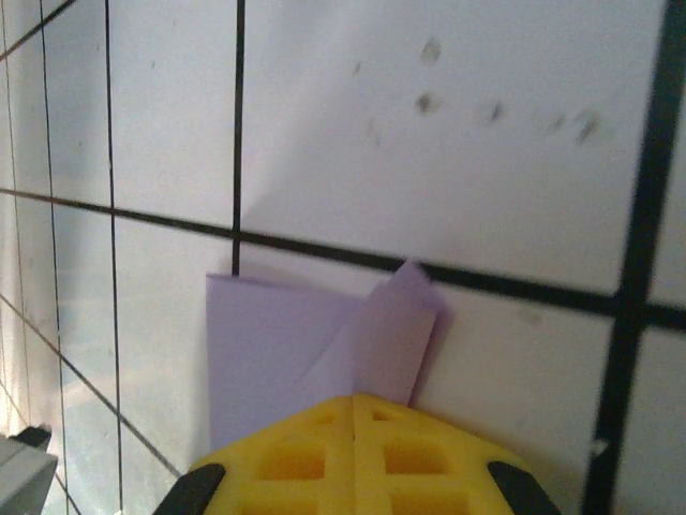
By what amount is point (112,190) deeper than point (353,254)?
About 94 mm.

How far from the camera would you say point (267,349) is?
It's about 113 mm away.

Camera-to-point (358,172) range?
Somewhere near 93 mm.

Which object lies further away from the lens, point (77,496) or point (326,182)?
Point (77,496) is deeper.

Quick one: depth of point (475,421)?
79 mm from the camera.

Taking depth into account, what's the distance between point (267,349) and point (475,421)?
Estimated: 57 mm.

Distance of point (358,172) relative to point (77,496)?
Somewhere around 305 mm.

